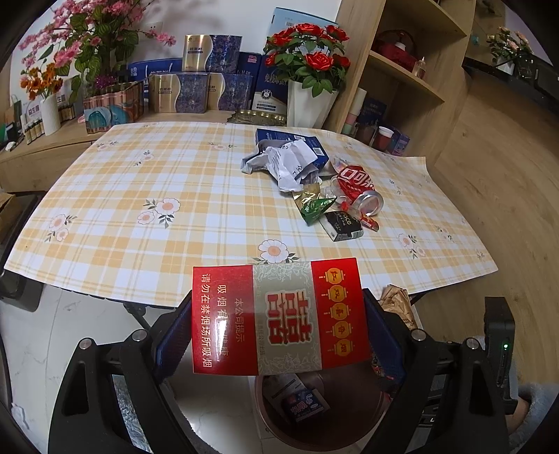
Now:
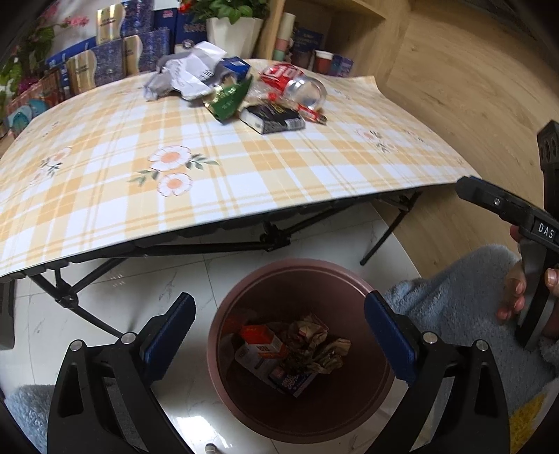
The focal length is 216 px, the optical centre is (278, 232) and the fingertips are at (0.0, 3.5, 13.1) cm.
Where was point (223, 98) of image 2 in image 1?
[313, 210]
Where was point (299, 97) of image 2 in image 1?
[363, 208]
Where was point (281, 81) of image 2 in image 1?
[351, 183]
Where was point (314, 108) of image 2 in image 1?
[371, 215]
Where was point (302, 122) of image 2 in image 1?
[361, 231]
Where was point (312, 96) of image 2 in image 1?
[372, 207]
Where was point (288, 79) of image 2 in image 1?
[357, 183]
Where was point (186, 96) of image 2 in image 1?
[281, 188]
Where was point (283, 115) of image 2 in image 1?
[350, 226]
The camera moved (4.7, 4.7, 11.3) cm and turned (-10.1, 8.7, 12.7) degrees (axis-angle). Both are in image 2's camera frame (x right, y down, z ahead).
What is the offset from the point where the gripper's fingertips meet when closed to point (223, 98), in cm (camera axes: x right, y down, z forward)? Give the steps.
Same point in image 1: (313, 210)
Lens distortion: too large to triangulate
Estimated depth ≈ 18.0 cm
Right of the camera ≈ -5.4 cm
Down from the camera ≈ -13.3 cm
Offset = (right, down, depth) − fingertips = (-5.4, -13.3, 18.0) − (0.0, 3.5, 13.1) = (-5.4, -16.8, 4.9) cm
Would closing now pinch that exact spot? no
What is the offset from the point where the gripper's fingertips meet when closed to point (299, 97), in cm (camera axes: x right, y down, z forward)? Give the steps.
Same point in image 1: (363, 208)
Lens distortion: too large to triangulate
Estimated depth ≈ 24.0 cm
Right of the camera ≈ 2.8 cm
Down from the camera ≈ -17.6 cm
Offset = (right, down, depth) − fingertips = (2.8, -17.6, 24.0) − (0.0, 3.5, 13.1) = (2.8, -21.1, 10.9) cm
Would closing now pinch that exact spot? no
